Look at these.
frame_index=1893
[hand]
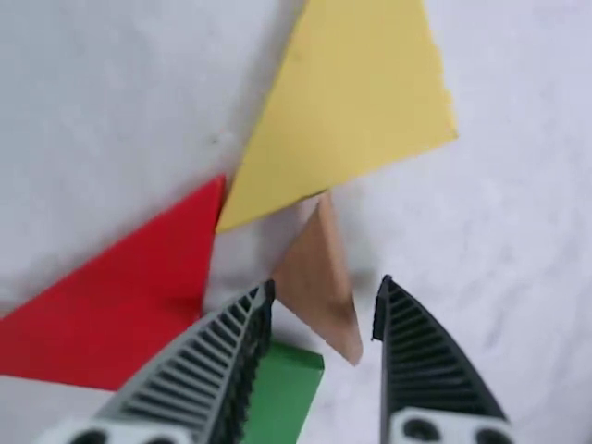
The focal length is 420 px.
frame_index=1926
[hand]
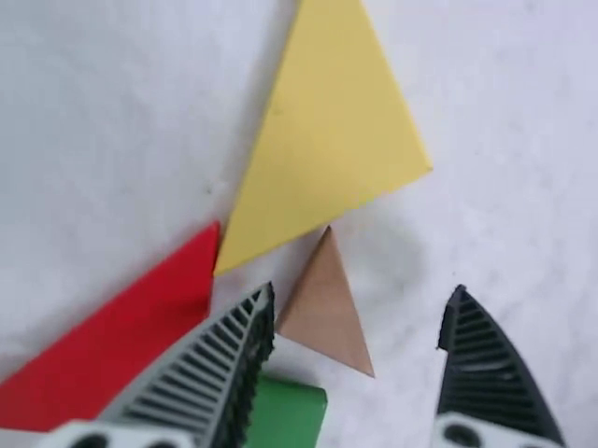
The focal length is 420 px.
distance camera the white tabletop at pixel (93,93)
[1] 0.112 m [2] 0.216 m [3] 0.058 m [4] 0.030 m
[1]
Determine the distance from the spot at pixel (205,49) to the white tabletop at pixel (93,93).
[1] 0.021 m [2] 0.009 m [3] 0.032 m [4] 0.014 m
[3]
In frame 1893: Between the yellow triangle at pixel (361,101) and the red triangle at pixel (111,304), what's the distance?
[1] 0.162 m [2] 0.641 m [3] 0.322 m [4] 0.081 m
[4]
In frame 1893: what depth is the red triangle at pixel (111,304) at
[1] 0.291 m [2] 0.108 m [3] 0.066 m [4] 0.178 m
[2]
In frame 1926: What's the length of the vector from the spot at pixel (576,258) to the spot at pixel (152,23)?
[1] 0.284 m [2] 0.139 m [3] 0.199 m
[2]
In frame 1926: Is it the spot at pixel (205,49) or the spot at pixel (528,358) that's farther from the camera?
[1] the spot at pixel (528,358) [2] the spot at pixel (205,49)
[1]
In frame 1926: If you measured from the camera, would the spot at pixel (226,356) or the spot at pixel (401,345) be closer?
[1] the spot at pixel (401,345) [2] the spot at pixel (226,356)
[2]
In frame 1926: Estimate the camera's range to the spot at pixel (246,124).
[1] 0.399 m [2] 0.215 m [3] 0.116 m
[3]
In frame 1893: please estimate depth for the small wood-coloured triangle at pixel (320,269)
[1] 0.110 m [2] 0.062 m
[1]
